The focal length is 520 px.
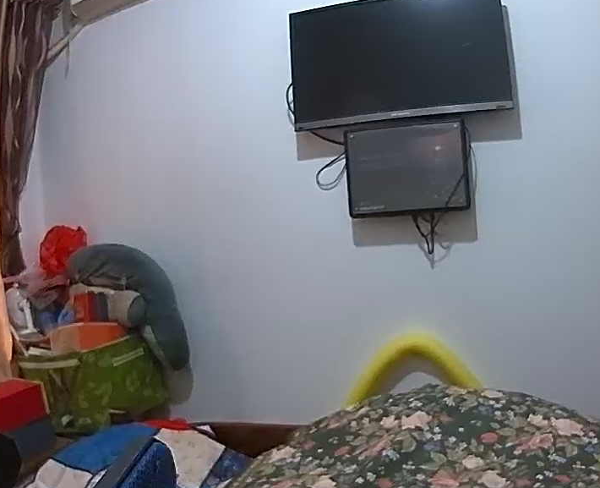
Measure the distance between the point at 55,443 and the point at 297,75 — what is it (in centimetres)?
136.2

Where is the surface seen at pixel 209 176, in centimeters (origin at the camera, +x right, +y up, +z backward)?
(-34.8, 25.8, -196.4)

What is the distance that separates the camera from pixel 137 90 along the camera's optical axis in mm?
2079

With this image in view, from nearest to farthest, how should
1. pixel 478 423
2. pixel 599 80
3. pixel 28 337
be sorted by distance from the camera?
1. pixel 478 423
2. pixel 599 80
3. pixel 28 337

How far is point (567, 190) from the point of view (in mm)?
1506

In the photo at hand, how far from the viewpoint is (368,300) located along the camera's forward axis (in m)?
1.765

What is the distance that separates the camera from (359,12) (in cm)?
164.8

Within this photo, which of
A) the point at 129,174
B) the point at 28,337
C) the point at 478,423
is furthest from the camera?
the point at 129,174

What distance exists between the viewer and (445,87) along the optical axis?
5.122ft

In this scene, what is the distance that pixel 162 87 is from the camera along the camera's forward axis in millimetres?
2031

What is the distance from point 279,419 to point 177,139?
1.153 metres

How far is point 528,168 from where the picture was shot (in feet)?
5.079

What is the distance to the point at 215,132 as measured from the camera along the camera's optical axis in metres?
1.947

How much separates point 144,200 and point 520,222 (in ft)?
4.711

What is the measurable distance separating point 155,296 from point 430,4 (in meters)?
1.408

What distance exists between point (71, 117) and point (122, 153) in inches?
15.44

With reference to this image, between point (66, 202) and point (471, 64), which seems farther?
point (66, 202)

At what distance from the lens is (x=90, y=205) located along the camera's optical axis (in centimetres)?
218.8

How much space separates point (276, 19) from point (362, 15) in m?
0.358

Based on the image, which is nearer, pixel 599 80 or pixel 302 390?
pixel 599 80

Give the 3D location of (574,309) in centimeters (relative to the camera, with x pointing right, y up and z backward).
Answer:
(88.1, -20.0, -151.7)

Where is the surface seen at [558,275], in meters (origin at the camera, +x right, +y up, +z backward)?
(0.822, -0.090, -1.531)

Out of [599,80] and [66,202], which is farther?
[66,202]
